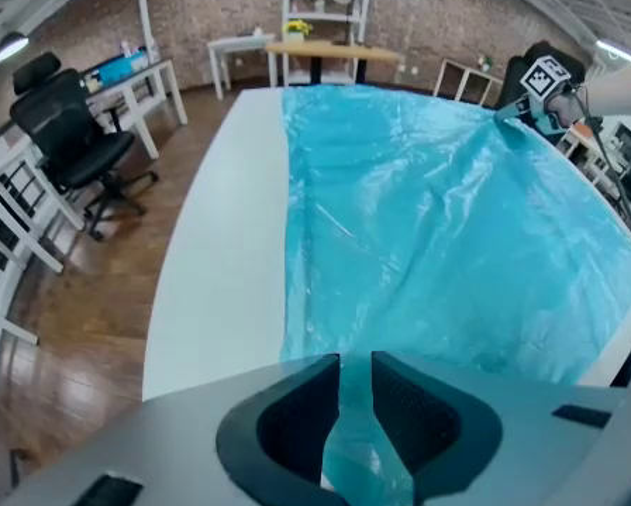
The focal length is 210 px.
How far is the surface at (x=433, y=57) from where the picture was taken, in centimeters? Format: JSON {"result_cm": 240.9}
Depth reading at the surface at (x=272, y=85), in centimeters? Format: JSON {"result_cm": 242.7}
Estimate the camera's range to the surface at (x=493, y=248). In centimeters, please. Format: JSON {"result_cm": 14.2}
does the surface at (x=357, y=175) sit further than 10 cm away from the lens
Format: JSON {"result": true}
